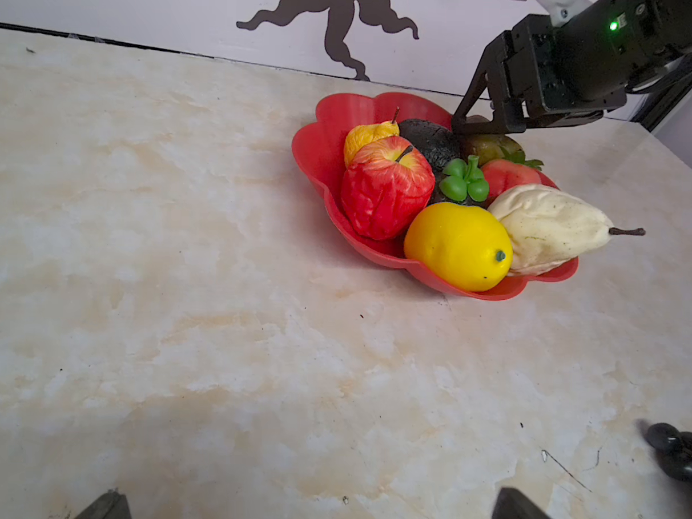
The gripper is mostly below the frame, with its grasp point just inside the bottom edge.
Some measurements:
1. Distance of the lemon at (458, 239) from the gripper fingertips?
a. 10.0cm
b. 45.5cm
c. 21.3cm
c.
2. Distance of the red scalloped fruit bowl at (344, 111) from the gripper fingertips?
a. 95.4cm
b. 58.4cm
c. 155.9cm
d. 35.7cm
d.
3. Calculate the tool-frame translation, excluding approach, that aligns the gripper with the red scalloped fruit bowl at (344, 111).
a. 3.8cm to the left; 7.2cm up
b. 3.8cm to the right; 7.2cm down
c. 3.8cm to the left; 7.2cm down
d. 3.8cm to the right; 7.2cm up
d.
